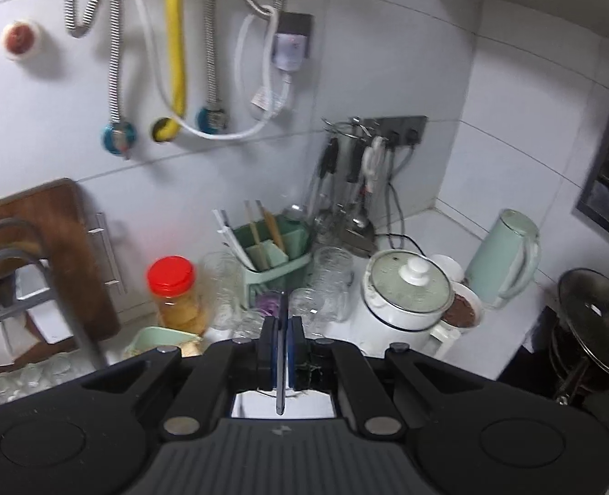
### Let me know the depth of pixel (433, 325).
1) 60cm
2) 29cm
1

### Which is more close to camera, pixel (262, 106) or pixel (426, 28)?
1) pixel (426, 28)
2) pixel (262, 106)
2

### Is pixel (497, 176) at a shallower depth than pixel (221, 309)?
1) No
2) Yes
1

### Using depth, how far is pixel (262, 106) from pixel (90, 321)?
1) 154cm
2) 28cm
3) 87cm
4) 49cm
4

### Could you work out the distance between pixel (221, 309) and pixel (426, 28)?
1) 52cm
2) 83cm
2

